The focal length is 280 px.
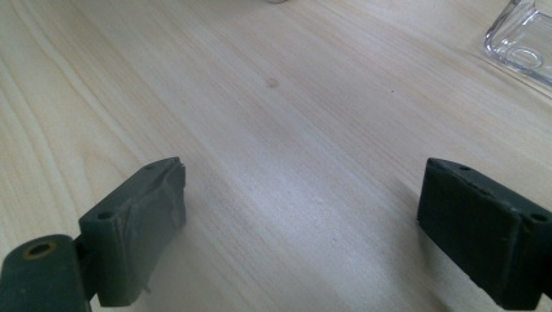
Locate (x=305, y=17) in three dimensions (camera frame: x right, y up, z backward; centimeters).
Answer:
(1.6, 7.5, -15.3)

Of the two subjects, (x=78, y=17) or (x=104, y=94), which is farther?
(x=78, y=17)

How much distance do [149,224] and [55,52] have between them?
0.13 meters

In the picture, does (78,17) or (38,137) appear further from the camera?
(78,17)

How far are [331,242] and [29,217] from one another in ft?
0.35

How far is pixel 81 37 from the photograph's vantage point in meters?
0.15

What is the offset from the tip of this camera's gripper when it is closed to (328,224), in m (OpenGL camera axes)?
(0.010, -0.017, 0.014)

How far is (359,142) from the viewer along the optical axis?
11.5 centimetres

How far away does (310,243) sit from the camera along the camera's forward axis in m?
0.10

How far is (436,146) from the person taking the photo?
0.371 feet

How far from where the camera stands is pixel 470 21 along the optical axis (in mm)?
149

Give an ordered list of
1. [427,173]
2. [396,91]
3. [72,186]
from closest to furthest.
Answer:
1. [427,173]
2. [72,186]
3. [396,91]

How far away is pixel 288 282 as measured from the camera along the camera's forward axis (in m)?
0.09

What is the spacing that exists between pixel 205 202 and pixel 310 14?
0.12m

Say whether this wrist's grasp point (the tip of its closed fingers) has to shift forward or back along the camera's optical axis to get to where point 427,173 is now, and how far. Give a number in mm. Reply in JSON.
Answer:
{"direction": "back", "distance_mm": 30}

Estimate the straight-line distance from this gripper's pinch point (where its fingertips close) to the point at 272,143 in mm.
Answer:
15

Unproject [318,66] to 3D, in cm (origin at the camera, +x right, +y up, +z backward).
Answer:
(2.0, 4.2, -13.5)

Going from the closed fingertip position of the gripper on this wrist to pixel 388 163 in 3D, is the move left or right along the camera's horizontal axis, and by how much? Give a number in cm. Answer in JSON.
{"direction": "right", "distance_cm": 3.5}

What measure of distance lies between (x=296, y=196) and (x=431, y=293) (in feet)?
0.17

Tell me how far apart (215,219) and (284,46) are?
0.09m

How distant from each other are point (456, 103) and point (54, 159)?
17.0 centimetres

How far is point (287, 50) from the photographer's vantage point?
0.461ft

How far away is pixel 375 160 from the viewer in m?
0.11

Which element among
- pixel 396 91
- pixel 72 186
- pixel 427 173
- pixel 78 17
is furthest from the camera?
pixel 78 17

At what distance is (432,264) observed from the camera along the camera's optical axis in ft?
0.30

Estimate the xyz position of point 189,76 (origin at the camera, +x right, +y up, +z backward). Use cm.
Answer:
(-4.1, 3.8, -13.3)
